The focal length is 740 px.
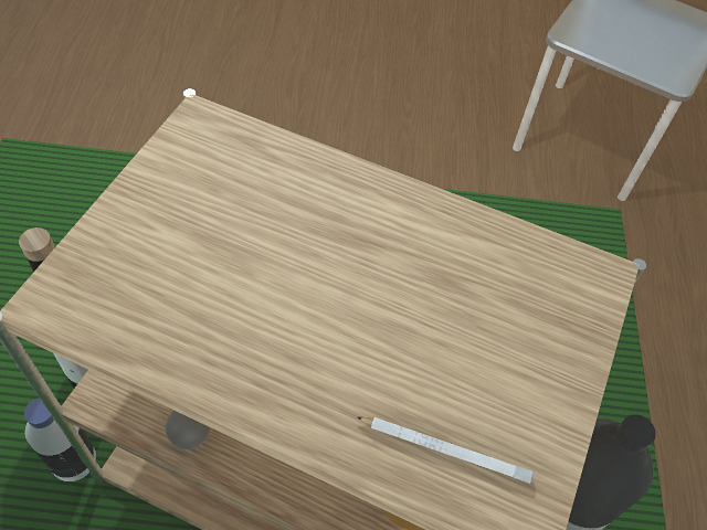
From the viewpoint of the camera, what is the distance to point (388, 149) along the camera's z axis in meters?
2.475

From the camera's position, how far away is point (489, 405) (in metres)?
0.575

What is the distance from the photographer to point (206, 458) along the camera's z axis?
72.8 centimetres

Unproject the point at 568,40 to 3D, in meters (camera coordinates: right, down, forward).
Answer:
(0.620, -0.648, 2.135)

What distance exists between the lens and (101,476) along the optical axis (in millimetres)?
897

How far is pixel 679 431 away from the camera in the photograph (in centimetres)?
196.5

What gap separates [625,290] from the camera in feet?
2.116

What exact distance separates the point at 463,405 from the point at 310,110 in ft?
6.873

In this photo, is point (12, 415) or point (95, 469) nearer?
point (95, 469)

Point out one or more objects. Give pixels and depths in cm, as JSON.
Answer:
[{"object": "bottle", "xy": [54, 443], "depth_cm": 82.1}, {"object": "ball", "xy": [185, 431], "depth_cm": 70.2}, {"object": "pencil", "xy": [449, 448], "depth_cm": 54.4}]

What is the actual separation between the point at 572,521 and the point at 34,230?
2.055 ft

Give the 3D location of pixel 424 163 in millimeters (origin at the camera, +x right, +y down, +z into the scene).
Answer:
(236, -334, 2449)

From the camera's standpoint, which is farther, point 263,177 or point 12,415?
point 12,415

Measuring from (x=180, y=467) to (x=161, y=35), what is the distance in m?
2.321

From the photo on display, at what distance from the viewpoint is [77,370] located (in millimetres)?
906

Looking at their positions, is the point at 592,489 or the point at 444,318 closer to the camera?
the point at 444,318

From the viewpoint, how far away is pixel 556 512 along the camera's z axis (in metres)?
0.531

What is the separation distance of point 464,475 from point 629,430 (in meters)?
0.203
